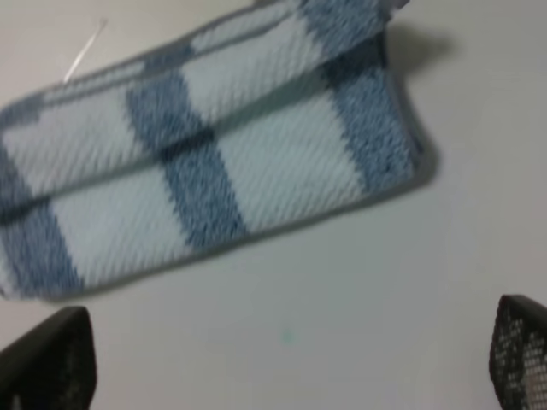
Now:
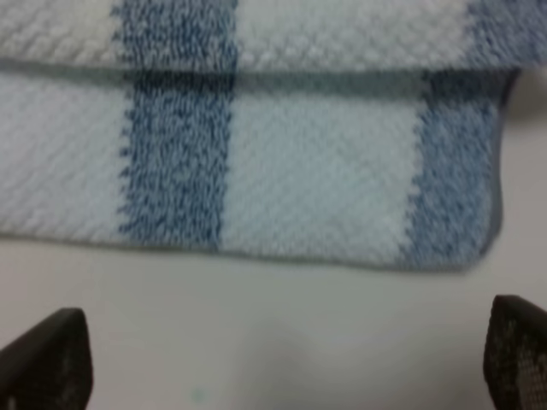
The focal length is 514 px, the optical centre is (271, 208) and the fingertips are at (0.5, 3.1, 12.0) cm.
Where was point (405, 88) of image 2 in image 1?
[313, 88]
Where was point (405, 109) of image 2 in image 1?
[320, 99]
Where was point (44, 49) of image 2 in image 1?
[105, 162]
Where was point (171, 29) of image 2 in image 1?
[159, 122]
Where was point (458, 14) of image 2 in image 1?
[303, 35]
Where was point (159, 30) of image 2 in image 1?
[154, 126]
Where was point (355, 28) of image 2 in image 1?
[250, 71]
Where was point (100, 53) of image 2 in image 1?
[132, 151]
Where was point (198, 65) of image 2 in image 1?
[183, 133]
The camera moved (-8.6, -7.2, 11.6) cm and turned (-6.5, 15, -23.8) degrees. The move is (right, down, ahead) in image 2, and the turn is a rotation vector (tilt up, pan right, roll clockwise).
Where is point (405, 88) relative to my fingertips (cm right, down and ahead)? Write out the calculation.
Same point in image 1: (313, 88)
Lens distortion: small
With the camera's turn undone = (313, 88) rotated by (6.5, -15, 23.8) degrees = (240, 26)
Disparity in x = 240 - 405 = -165 px
Pixels from centre = 240 - 271 = -31 px
Depth = (focal length · move right - pixels from centre · move ahead) / disparity = (514 · (-8.6) - (-31) · 11.6) / (-165) = (-4420.4 - (-359.6)) / (-165) = -4060.8 / (-165) = 24.6 cm
Right of the camera = (x - centre x) · depth / focal length = (405 - 271) · 24.6 / 514 = 6.4 cm
Down from the camera = (y - centre y) · depth / focal length = (88 - 208) · 24.6 / 514 = -5.7 cm
From the fingertips = (right, down, depth) - fingertips = (6.4, -5.7, 24.6) - (0.5, 3.1, 12.0) = (5.9, -8.8, 12.6) cm
Would closing now pinch that exact spot? no
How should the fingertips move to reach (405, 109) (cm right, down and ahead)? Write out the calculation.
Same point in image 1: (320, 99)
Lens distortion: small
With the camera's turn undone = (320, 99) rotated by (6.5, -15, 23.8) degrees = (241, 40)
Disparity in x = 241 - 405 = -164 px
Pixels from centre = 241 - 271 = -30 px
Depth = (focal length · move right - pixels from centre · move ahead) / disparity = (514 · (-8.6) - (-30) · 11.6) / (-164) = (-4420.4 - (-348)) / (-164) = -4072.4 / (-164) = 24.8 cm
Right of the camera = (x - centre x) · depth / focal length = (405 - 271) · 24.8 / 514 = 6.5 cm
Down from the camera = (y - centre y) · depth / focal length = (109 - 208) · 24.8 / 514 = -4.8 cm
From the fingertips = (right, down, depth) - fingertips = (6.5, -4.8, 24.8) - (0.5, 3.1, 12.0) = (6.0, -7.9, 12.8) cm
Would closing now pinch that exact spot? no
